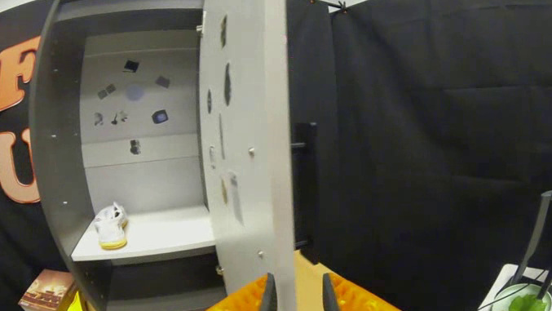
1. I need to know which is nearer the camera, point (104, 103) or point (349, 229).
Of point (349, 229) and point (104, 103), the one nearer the lens is point (104, 103).
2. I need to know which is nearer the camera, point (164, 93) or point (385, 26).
Of point (385, 26) and point (164, 93), the one nearer the lens is point (164, 93).
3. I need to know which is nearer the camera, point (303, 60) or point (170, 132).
Of point (170, 132) and point (303, 60), the one nearer the lens is point (170, 132).
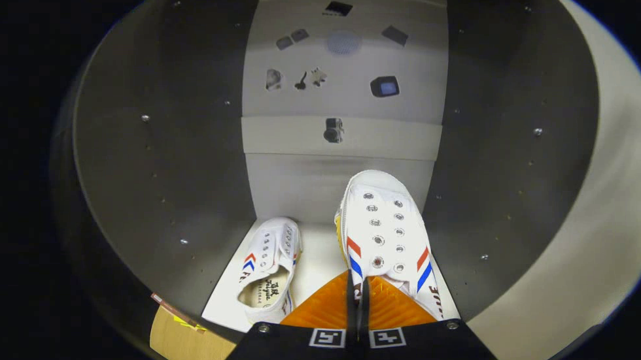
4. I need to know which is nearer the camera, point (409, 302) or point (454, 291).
Of point (454, 291) and point (409, 302), the one nearer the lens is point (409, 302).
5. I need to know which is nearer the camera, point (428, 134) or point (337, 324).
Of point (337, 324) and point (428, 134), the one nearer the lens is point (337, 324).
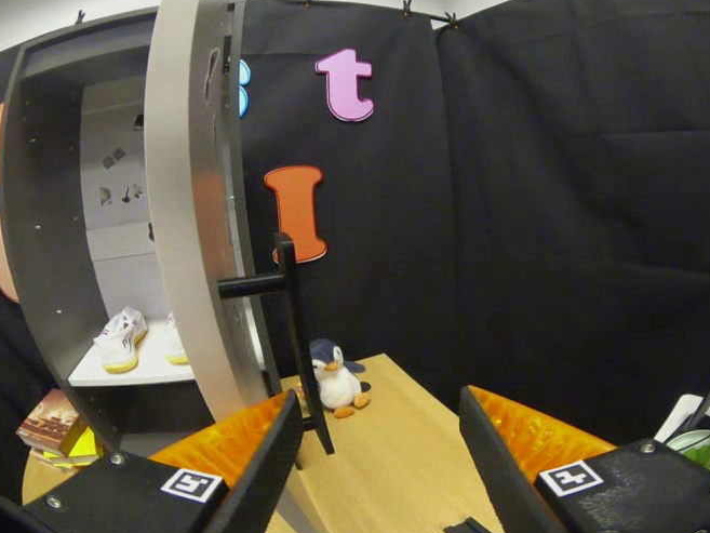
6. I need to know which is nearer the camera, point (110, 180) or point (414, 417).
Of point (414, 417) and point (110, 180), the one nearer the lens is point (110, 180).
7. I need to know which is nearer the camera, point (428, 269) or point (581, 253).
Of point (581, 253) and point (428, 269), the one nearer the lens is point (581, 253).
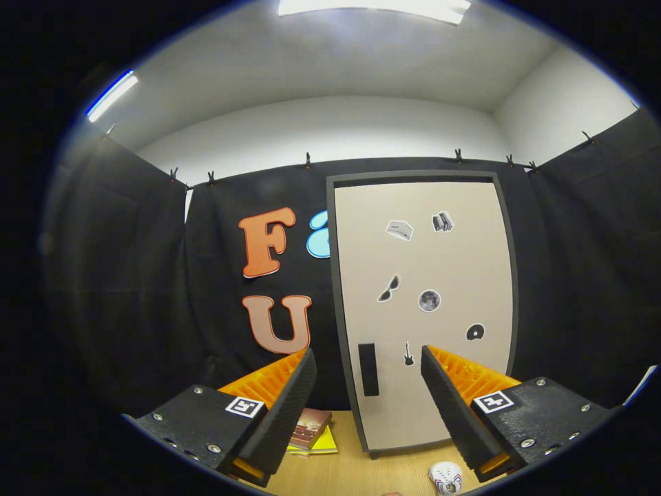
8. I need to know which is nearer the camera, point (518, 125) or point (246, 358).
Of point (246, 358) and point (518, 125), the one nearer the lens is point (246, 358).
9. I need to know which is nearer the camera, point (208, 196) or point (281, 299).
Of point (281, 299) and point (208, 196), the one nearer the lens is point (281, 299).
